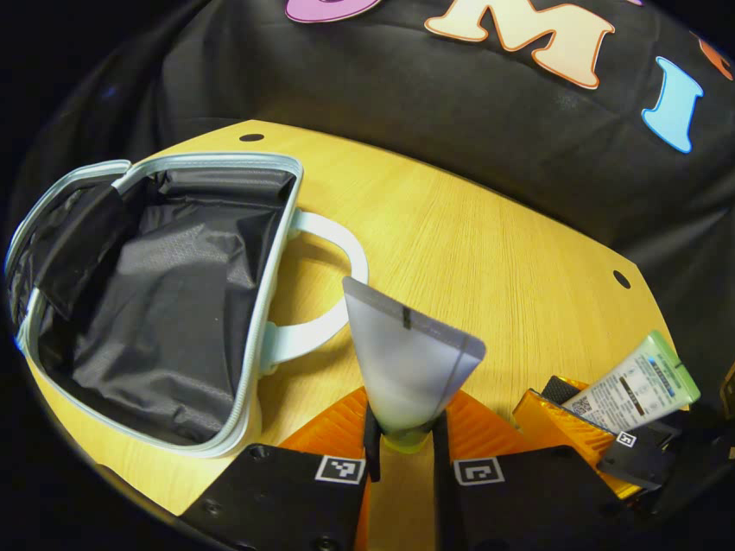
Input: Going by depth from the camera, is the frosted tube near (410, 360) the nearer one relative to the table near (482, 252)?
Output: yes
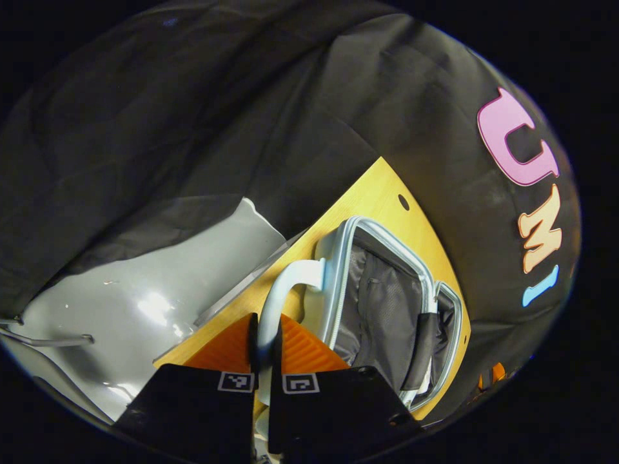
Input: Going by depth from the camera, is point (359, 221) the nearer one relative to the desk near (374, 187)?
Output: yes
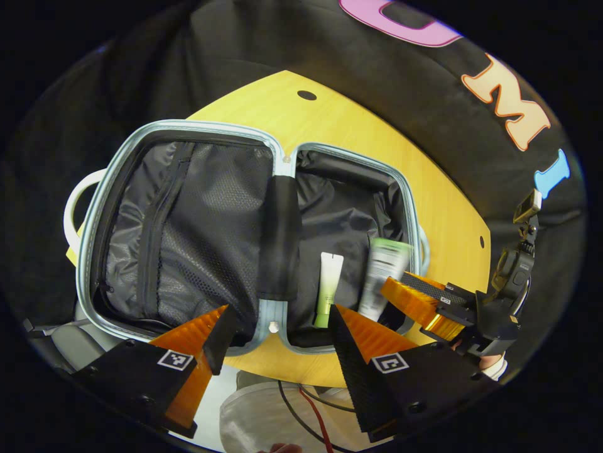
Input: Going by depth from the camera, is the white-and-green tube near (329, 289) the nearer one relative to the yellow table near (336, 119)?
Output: yes
